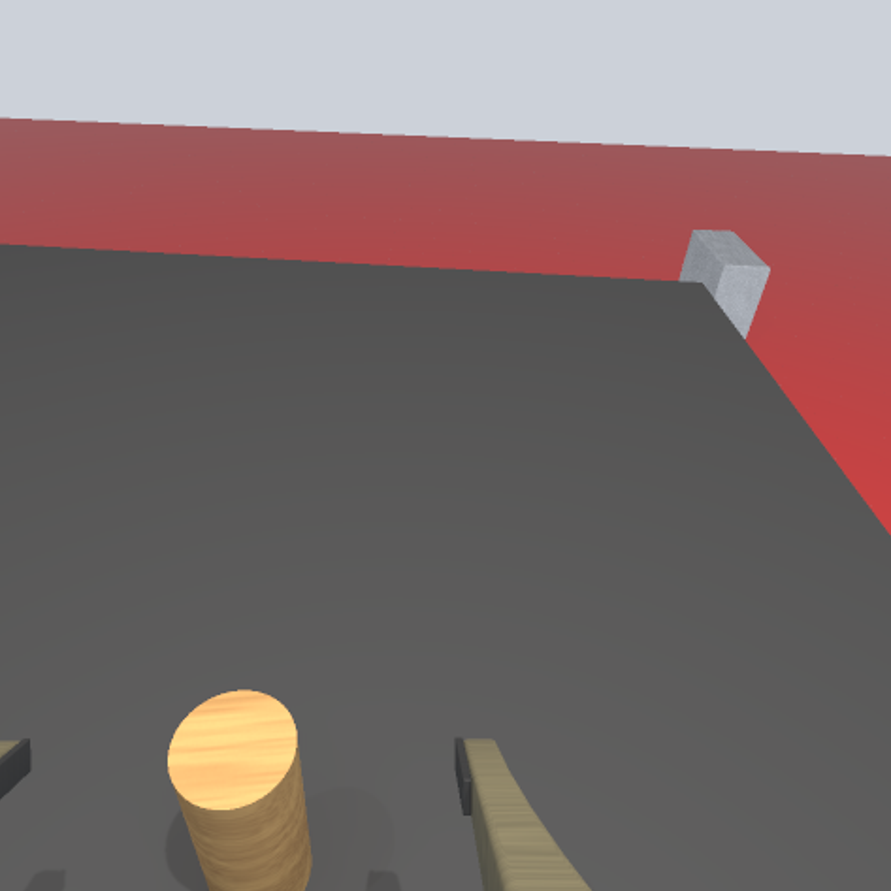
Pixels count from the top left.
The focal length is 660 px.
### How far must the arm move sideways so the gripper is aligned with the spot at [98, 319]? Roughly is fine. Reply in plain English.
From here, 17 centimeters left.

### is it lined up with the spot at [353, 547] within 3 centimeters or not
Return a boolean.
True

### How far should you strafe to line up with the spot at [645, 680]? Roughly is fine. Reply in plain English.
About 11 centimeters right.

### Estimate the distance between the fingertips and the cylinder at [243, 797]. Roughly is fine. Reply in plain English.
Estimated at 2 centimeters.

### I'm the arm. In my wrist camera, how far is the spot at [98, 319] above or below where I'm pointing? Roughly is fine. Reply in plain English.
Just 13 centimeters up.

### how far do I still have to push forward to be even with the spot at [645, 680]
Roughly is fine. Reply in plain English.
Approximately 10 centimeters.

### How far is the spot at [98, 319] beyond where the jaws currently end, along the gripper axis? Roughly is fine. Reply in plain English.
34 centimeters from the fingertips.

